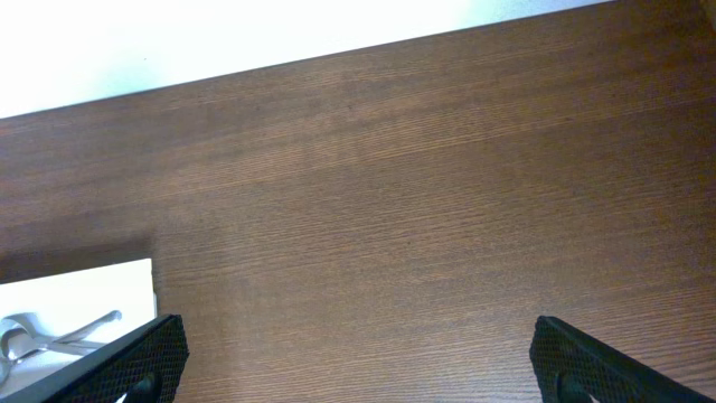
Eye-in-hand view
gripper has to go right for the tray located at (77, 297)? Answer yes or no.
no
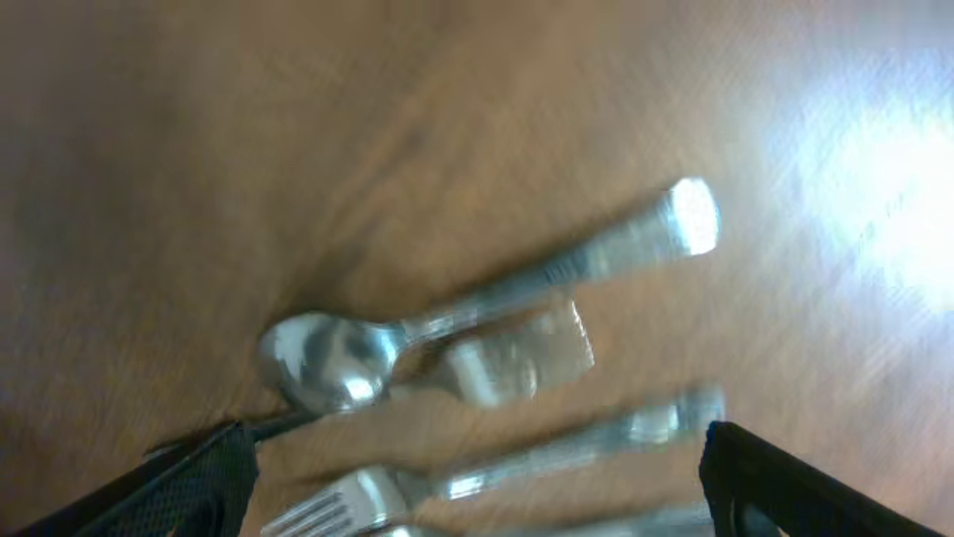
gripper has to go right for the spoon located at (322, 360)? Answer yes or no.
no
